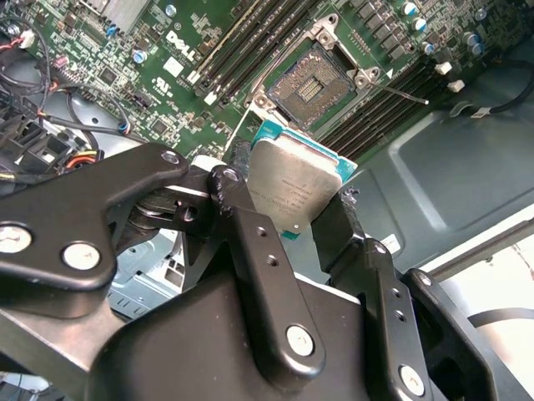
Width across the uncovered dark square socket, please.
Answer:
About 57 millimeters
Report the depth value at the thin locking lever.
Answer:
About 284 millimeters
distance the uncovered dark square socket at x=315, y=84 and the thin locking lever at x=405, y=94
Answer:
About 79 millimeters
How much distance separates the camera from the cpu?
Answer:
About 143 millimeters
